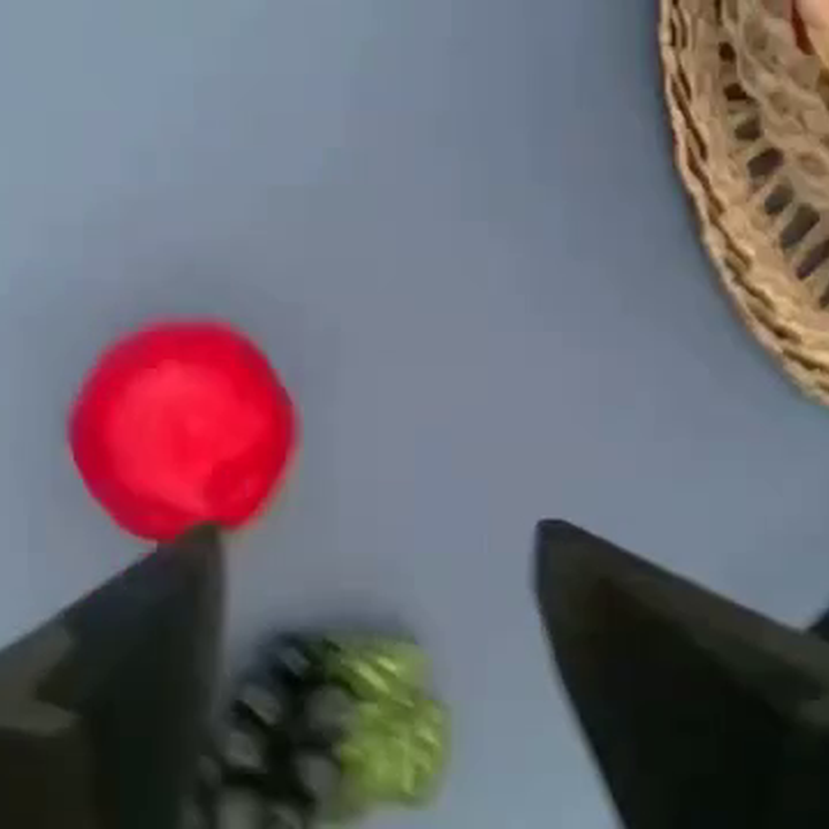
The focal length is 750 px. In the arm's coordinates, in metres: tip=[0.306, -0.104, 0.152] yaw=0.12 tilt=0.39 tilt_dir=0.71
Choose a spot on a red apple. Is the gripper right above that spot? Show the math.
Red apple: at (183, 431)
Where the gripper would land: (231, 447)
Offset right in the picture ≈ -0.012 m
Offset up in the picture ≈ 0.006 m
Picture right, in the arm's axes = (cos(yaw), sin(yaw)) = (cos(0.12), sin(0.12)) = (0.993, 0.120)
Picture up, in the arm's axes = (-sin(yaw), cos(yaw)) = (-0.120, 0.993)
Move = offset right × picture right + offset up × picture up = -0.012 × (0.993, 0.120) + 0.006 × (-0.120, 0.993) = (-0.013, 0.005) m
Target = tip + move = (0.306, -0.104) + (-0.013, 0.005) = (0.293, -0.099) m
Distance to move = √((-0.013)² + 0.005²) = 0.014 m
Lined up (within 0.02 m)? 0.014 < 0.02, so yes
